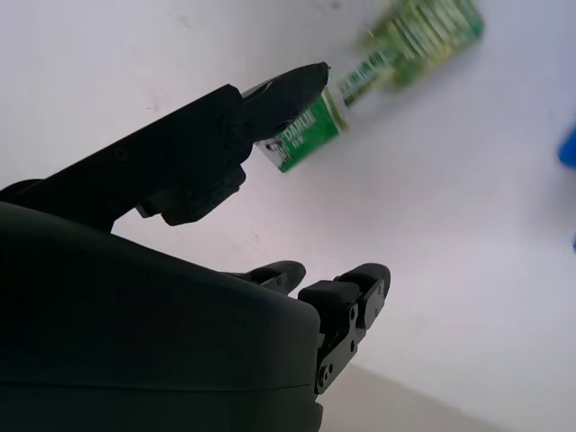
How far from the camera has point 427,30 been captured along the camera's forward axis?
0.18 meters

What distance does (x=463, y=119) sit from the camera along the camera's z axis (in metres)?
0.21

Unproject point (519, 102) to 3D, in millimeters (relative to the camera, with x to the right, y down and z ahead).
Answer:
(126, -65, 197)

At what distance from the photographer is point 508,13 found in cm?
17.1

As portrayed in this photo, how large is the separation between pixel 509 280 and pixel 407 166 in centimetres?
14.4

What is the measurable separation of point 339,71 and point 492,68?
0.274 ft

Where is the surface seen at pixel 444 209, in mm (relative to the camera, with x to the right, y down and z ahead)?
(111, -6, 264)

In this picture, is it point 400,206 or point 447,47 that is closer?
point 447,47

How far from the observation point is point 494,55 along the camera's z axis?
185 millimetres

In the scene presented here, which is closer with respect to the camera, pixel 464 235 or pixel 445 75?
pixel 445 75

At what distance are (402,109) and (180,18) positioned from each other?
0.16 meters

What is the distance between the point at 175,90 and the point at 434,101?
0.19m

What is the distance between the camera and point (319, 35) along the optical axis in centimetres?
20.3

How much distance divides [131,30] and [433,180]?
0.787 feet

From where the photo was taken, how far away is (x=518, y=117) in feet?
0.67

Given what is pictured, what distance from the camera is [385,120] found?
0.23 m

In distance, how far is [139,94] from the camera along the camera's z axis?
0.939ft

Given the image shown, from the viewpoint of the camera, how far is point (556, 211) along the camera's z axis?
0.782 feet

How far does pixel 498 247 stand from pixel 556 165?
3.21 inches

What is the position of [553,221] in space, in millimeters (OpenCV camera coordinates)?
(180, 3, 244)
